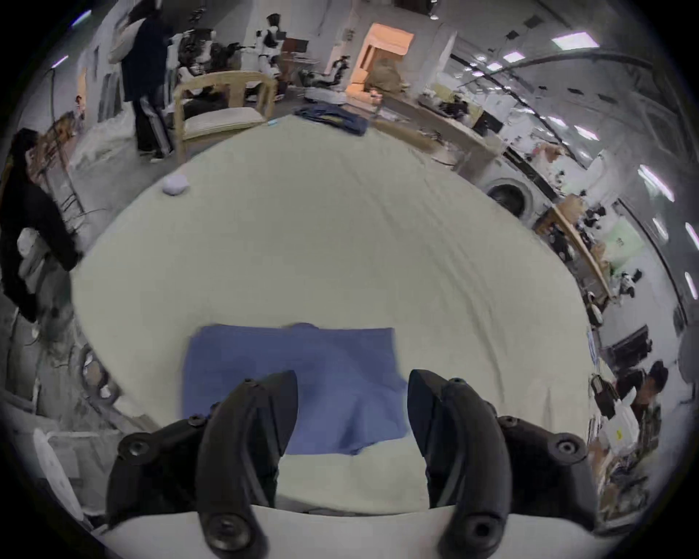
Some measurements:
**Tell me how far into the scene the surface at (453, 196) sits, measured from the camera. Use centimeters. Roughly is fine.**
62

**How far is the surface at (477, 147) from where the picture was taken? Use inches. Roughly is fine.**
41

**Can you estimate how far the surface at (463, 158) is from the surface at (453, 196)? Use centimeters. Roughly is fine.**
108

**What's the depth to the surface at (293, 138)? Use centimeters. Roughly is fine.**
49

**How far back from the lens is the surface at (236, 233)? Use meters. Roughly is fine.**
0.28

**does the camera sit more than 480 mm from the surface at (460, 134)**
yes

